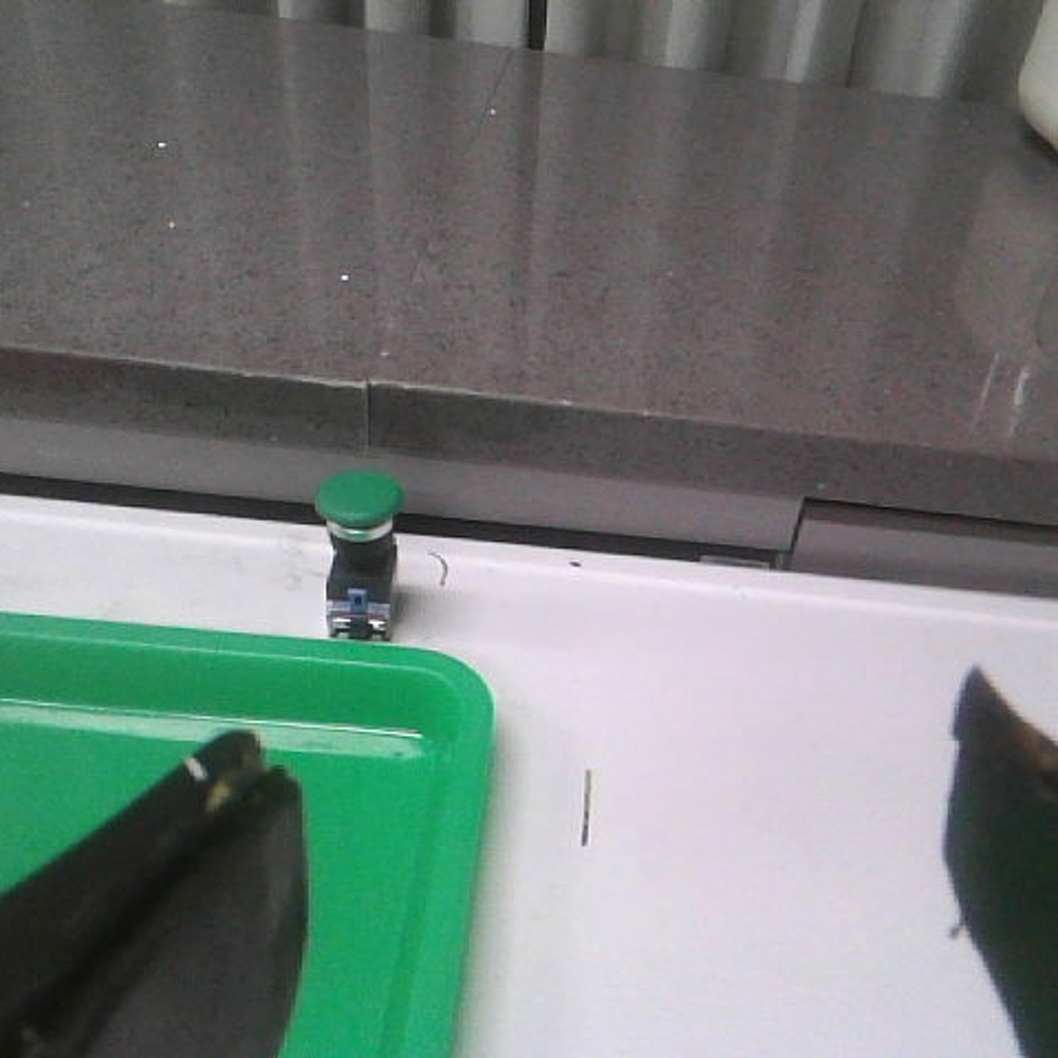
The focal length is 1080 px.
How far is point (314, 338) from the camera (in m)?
0.554
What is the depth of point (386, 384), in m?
0.525
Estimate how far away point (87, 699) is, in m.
0.462
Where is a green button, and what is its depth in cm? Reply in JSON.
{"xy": [353, 497], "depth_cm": 48.2}
